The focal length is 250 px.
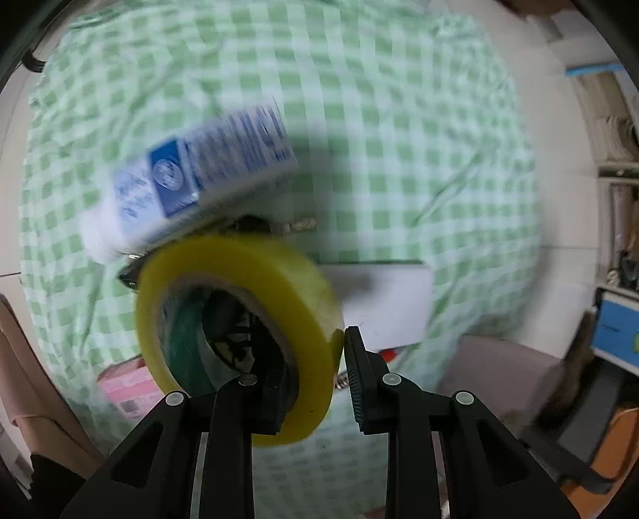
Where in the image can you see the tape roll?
(240, 327)

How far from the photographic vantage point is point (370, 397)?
6.7 centimetres

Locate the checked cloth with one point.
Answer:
(360, 100)

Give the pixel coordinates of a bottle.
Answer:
(192, 184)

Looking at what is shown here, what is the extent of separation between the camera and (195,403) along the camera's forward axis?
0.211 feet
